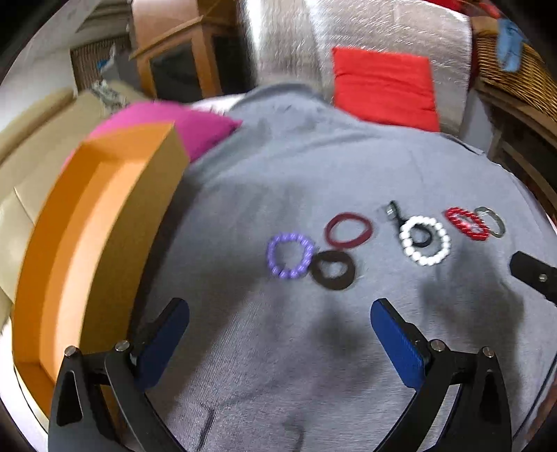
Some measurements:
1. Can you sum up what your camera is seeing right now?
Several small bracelets and bands lie on a wrinkled grey cloth, with an orange box on the left, pink and red items behind, and dark gripper fingers at the bottom.
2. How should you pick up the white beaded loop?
Gently, pinching it by one side.
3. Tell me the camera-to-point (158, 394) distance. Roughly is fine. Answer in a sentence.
Point (158, 394) appears at a camera distance of 5 inches.
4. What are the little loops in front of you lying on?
A wrinkled grey cloth.
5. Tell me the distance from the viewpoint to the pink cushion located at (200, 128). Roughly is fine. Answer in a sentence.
The depth of the pink cushion located at (200, 128) is 13 inches.
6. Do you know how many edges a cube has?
A cube has twelve edges.
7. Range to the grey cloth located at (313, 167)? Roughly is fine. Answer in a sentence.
The grey cloth located at (313, 167) sits 13 inches from the camera.
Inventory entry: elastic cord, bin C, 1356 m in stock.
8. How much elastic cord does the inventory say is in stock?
The inventory lists 1356 m of elastic cord.
